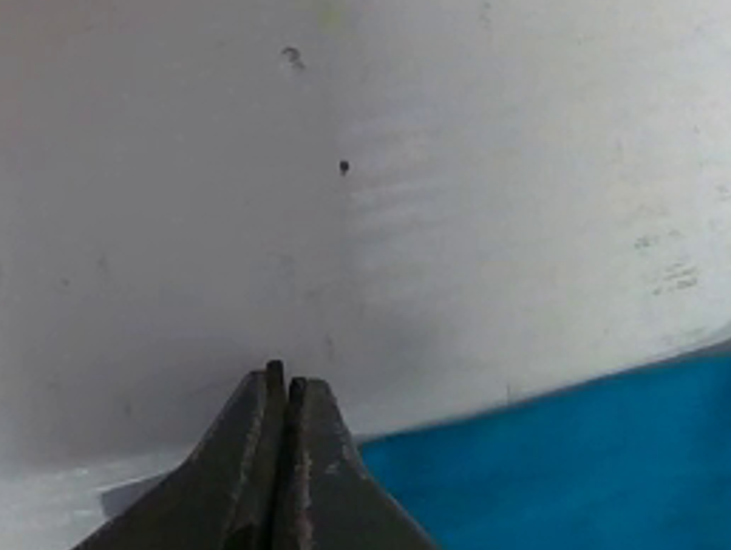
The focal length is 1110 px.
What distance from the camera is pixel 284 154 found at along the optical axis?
0.139m

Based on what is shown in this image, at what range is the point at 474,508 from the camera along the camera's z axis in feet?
0.546

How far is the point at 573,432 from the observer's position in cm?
16.4

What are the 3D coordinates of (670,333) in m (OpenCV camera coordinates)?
(0.044, 0.008, 0.161)

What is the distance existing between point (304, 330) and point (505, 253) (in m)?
0.029

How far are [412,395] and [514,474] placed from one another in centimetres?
2.1

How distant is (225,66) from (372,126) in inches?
0.79

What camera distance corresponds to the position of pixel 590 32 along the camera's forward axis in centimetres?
14.0

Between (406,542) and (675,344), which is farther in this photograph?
(675,344)

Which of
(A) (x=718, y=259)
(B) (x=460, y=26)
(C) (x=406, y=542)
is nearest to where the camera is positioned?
(C) (x=406, y=542)

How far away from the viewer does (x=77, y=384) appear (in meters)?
0.147

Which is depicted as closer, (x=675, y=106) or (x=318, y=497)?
(x=318, y=497)

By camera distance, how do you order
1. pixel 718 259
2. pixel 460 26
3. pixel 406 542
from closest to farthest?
pixel 406 542 → pixel 460 26 → pixel 718 259

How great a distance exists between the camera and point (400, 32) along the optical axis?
13.5 centimetres

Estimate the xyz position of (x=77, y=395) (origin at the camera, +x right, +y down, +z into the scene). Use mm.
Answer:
(-39, 16, 147)

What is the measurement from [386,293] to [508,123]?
2.8 centimetres

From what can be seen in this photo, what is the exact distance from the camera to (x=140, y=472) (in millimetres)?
154

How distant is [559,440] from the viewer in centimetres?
16.4

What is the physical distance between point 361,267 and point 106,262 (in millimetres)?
33

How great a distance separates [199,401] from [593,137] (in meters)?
0.063

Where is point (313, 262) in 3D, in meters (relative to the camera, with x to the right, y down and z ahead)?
(-0.007, -0.002, 0.146)

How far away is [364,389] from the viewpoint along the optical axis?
15.5cm

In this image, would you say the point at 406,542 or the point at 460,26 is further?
the point at 460,26
